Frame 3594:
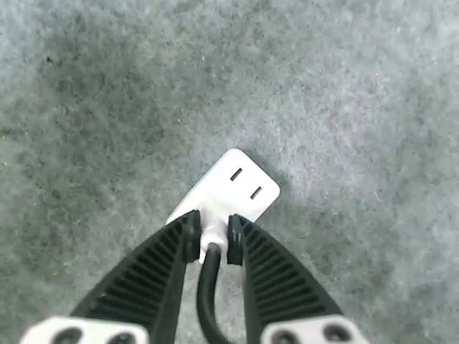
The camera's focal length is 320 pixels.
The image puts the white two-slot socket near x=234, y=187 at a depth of 6.0 in.
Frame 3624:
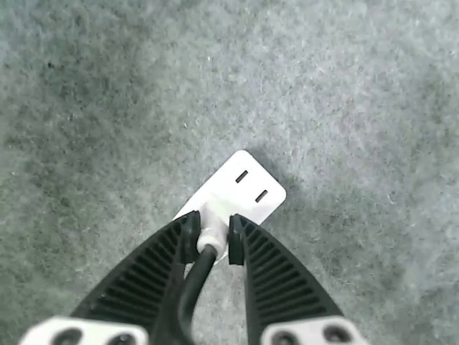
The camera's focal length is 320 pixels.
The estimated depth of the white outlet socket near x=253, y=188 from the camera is 5.8 in.
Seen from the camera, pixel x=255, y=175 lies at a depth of 5.7 in.
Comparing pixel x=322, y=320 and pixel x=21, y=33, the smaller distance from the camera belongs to pixel x=322, y=320.
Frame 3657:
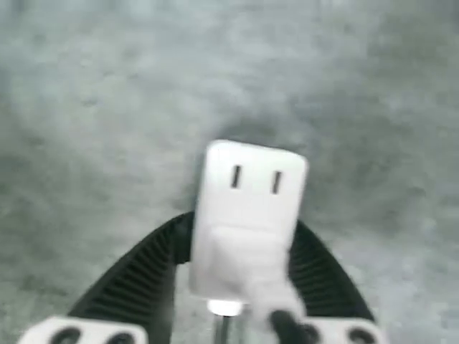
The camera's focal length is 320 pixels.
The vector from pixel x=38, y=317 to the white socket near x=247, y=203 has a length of 4.6 in.
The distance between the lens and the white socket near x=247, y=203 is 4.0 in.
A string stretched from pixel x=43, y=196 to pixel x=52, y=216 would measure 0.3 in.
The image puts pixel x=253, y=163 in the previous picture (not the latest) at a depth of 5.7 in.
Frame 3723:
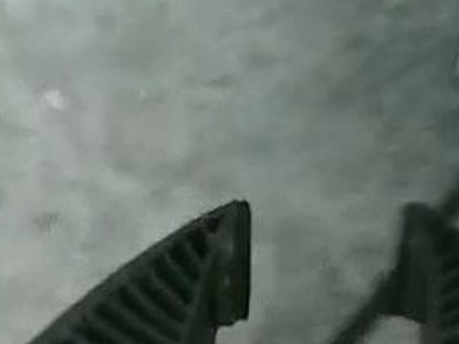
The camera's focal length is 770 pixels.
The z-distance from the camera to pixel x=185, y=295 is 4.4 in.
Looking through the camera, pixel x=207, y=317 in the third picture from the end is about 6.2 in away.
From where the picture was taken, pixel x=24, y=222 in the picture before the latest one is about 5.1 in away.
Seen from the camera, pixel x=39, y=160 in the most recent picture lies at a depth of 6.5 in.
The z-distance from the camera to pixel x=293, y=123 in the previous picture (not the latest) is 4.3 in.
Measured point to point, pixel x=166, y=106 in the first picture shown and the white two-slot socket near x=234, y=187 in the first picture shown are 2.0 in apart.
